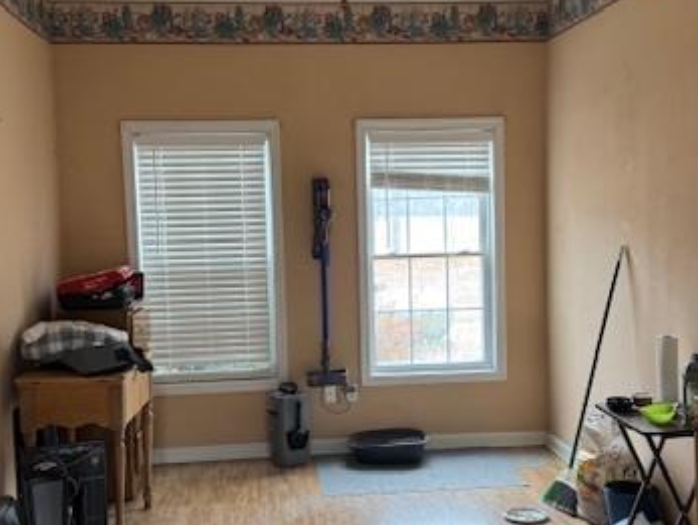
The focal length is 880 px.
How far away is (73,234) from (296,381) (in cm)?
155

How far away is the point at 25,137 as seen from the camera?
14.2ft

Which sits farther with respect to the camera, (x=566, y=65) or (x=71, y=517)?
(x=566, y=65)

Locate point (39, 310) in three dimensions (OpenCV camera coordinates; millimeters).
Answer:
(-1580, 247, 4469)

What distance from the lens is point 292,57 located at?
16.7 feet

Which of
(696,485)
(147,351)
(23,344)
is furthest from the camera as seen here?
(147,351)

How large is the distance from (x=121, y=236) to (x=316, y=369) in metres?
1.38

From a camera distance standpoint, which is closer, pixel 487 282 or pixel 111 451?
pixel 111 451

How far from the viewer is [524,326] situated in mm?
5387

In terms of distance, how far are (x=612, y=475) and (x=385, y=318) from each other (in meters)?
1.75

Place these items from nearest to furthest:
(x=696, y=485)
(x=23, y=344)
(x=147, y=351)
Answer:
(x=696, y=485) → (x=23, y=344) → (x=147, y=351)

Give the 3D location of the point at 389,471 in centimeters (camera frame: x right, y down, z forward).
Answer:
(23, 118, 494)

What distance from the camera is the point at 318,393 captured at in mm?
5235

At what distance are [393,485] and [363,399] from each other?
71 centimetres

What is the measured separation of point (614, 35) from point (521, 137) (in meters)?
1.09

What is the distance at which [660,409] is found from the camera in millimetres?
3418

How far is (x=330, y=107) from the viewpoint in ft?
16.9

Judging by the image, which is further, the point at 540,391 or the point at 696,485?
the point at 540,391

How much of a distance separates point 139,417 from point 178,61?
79.2 inches

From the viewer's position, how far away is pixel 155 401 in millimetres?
5130

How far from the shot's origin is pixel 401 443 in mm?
5036

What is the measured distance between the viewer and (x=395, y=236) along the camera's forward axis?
17.3ft

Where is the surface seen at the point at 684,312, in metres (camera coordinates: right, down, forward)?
(1.40, 0.21, 3.66)
